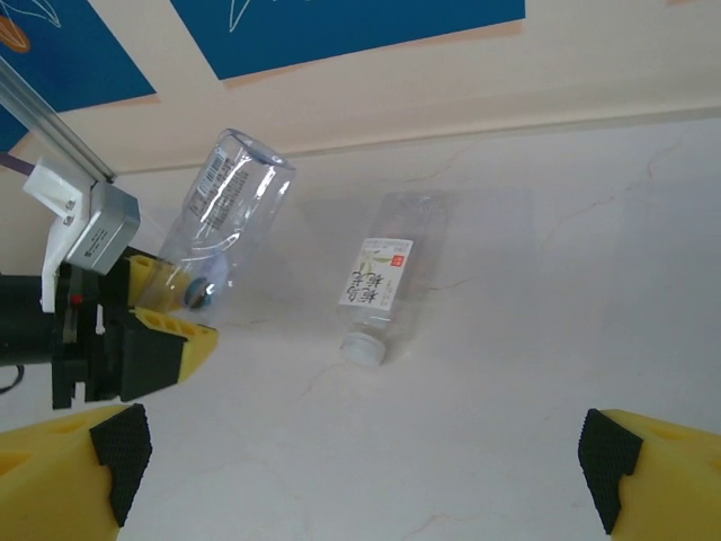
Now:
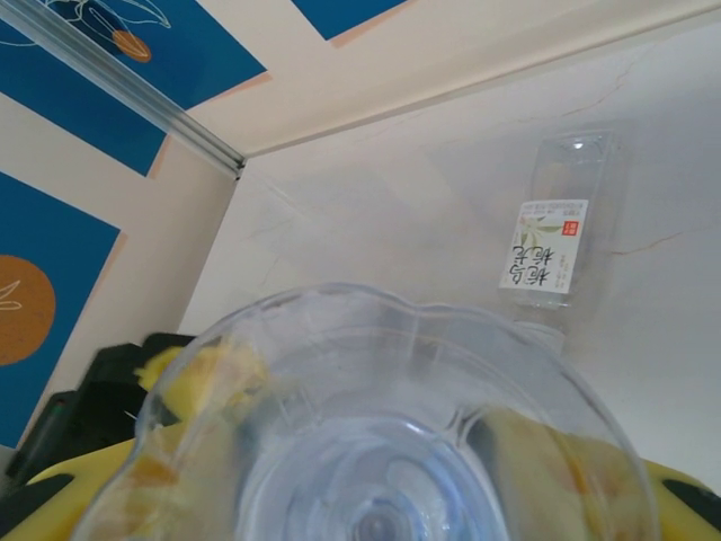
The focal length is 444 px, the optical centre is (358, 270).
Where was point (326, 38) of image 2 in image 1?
[219, 78]
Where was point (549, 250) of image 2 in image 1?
[379, 276]
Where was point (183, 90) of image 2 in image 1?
[58, 92]
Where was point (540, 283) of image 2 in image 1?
[369, 301]
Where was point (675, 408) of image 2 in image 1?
[458, 406]
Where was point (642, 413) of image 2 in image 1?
[436, 411]
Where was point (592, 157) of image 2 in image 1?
[420, 211]
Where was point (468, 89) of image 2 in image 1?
[337, 149]
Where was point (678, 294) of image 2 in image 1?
[470, 321]
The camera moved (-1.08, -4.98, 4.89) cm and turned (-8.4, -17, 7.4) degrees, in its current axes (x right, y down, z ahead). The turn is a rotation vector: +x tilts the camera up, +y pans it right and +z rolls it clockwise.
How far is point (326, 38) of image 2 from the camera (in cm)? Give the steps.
Same point in image 1: (219, 78)
Lens distortion: small
Corrected for the turn = (219, 78) rotated by (8.4, 17, -7.4) degrees = (322, 21)
Disparity in y = 21 - 38 = -17 px
Pixels from centre = 21 - 270 = -249 px
Depth = (focal length * move down - pixels from centre * move ahead) / disparity = (444 * (-4.98) - (-249) * 4.89) / (-17) = (-2211.12 - (-1217.61)) / (-17) = -993.51 / (-17) = 58.4 cm
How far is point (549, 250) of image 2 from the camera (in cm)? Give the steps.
Same point in image 1: (379, 276)
Lens distortion: small
Corrected for the turn = (379, 276) rotated by (8.4, 17, -7.4) degrees = (514, 197)
Disparity in y = 197 - 250 = -53 px
Pixels from centre = 197 - 270 = -73 px
Depth = (focal length * move down - pixels from centre * move ahead) / disparity = (444 * (-4.98) - (-73) * 4.89) / (-53) = (-2211.12 - (-356.97)) / (-53) = -1854.15 / (-53) = 35.0 cm
